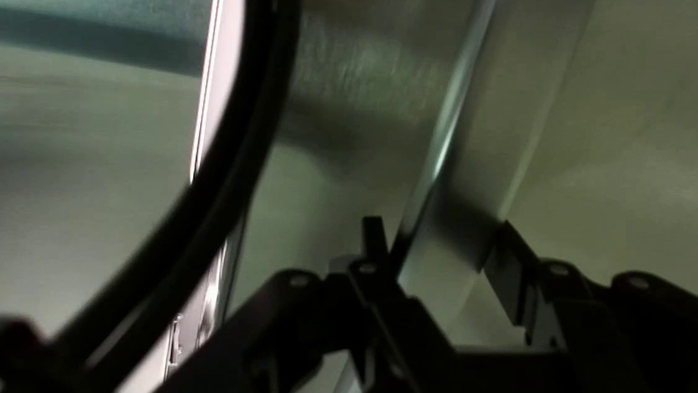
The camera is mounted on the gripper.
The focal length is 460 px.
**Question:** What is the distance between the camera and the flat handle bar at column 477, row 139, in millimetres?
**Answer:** 131 millimetres

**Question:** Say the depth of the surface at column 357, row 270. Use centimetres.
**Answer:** 12.5 centimetres

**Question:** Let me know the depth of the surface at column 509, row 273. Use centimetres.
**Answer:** 14.2 centimetres

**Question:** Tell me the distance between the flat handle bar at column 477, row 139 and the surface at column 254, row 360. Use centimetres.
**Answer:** 8.4 centimetres

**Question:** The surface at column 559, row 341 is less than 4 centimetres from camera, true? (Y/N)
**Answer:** N

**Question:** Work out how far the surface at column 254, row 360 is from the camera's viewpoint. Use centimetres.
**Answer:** 9.1 centimetres

